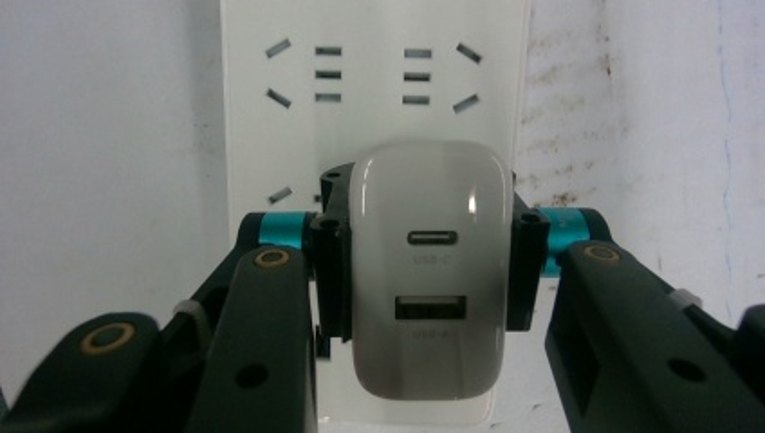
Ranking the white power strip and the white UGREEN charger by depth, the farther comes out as the white power strip.
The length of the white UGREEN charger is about 5.6 centimeters.
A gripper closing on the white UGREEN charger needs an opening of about 3.2 centimeters.
